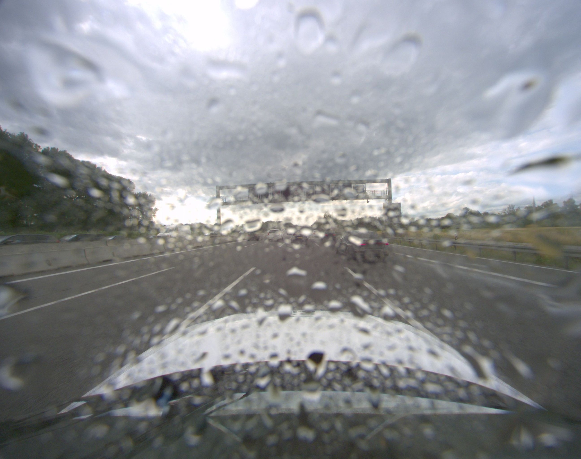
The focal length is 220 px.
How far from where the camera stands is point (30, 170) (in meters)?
77.5

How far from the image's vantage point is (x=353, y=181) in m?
33.4

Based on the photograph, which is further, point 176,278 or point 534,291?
point 176,278

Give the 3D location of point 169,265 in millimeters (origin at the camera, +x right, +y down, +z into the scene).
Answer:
(-5983, 1732, 10360)

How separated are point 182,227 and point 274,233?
1322 cm

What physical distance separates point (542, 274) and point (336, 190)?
1080 inches

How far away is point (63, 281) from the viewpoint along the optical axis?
7.11 metres

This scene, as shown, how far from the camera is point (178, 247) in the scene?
18.6 m

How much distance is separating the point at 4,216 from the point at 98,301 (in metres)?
110

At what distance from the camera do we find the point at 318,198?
110ft

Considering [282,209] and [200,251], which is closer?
[200,251]

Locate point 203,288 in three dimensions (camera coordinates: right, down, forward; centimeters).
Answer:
(-251, 164, 598)

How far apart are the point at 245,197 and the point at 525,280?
32.0 metres

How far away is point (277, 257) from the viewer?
1278cm

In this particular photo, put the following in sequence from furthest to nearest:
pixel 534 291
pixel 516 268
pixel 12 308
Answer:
pixel 516 268 > pixel 534 291 > pixel 12 308

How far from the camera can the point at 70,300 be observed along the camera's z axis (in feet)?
16.6

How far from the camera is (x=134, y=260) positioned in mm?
12377

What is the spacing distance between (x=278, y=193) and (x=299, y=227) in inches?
533

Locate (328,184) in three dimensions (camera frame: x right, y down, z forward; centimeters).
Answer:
(526, -672, 3347)

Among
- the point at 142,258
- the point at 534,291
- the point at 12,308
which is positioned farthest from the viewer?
the point at 142,258

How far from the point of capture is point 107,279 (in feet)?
24.0

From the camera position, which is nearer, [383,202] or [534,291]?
[534,291]

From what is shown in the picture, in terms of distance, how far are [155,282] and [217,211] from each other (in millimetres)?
28206
